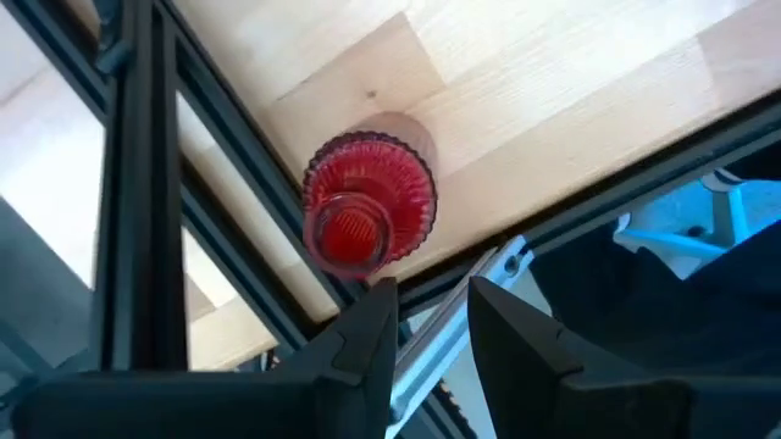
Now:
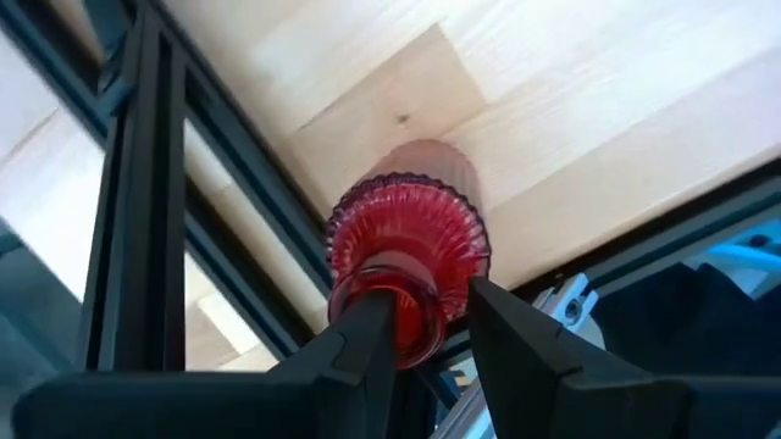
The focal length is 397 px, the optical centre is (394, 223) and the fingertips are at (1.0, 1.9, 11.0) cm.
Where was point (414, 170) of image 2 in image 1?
[377, 130]
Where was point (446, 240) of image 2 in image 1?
[402, 189]
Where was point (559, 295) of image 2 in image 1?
[500, 253]
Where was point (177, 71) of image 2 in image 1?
[168, 39]
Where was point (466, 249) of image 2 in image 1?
[419, 197]
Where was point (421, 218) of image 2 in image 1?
[382, 168]
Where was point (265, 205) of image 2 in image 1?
[247, 168]
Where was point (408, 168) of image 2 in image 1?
[372, 129]
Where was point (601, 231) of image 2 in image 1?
[536, 198]
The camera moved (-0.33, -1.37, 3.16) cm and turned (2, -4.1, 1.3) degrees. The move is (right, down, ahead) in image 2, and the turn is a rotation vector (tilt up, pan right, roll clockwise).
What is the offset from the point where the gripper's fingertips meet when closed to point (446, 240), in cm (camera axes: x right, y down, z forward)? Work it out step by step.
Same point in image 1: (402, 189)
Lens distortion: small
With the camera's turn undone = (402, 189) rotated by (-2, 4.1, -1.3) degrees = (430, 202)
Parallax in y = 202 − 240 = -38 px
Pixels from centre = 202 − 223 = -21 px
Depth = (focal length × move down − pixels from centre × move ahead) ÷ parallax = (397 × (-1.37) − (-21) × 3.16) ÷ (-38) = (-543.89 − (-66.36)) ÷ (-38) = -477.53 ÷ (-38) = 12.6 cm
Right of the camera = (x − centre x) × depth ÷ focal length = (446 − 394) × 12.6 ÷ 397 = 1.7 cm
Down from the camera = (y − centre y) × depth ÷ focal length = (240 − 223) × 12.6 ÷ 397 = 0.5 cm
Offset = (right, down, depth) − fingertips = (1.7, 0.5, 12.6) − (1.0, 1.9, 11.0) = (0.7, -1.4, 1.6) cm
Would the fingertips close on that exact spot? no
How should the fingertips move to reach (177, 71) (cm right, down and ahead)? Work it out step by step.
Same point in image 1: (168, 39)
Lens distortion: small
With the camera's turn undone = (168, 39) rotated by (-2, 4.1, -1.3) degrees = (203, 67)
Parallax in x = 203 − 177 = 26 px
Pixels from centre = 203 − 394 = -191 px
Depth = (focal length × move right − pixels from centre × move ahead) ÷ parallax = (397 × (-0.33) − (-191) × 3.16) ÷ 26 = (-131.01 − (-603.56)) ÷ 26 = 472.55 ÷ 26 = 18.2 cm
Right of the camera ≈ -10.1 cm
Down from the camera ≈ -7.1 cm
Offset = (right, down, depth) − fingertips = (-10.1, -7.1, 18.2) − (1.0, 1.9, 11.0) = (-11.1, -9.0, 7.2) cm
Would the fingertips close on that exact spot? no
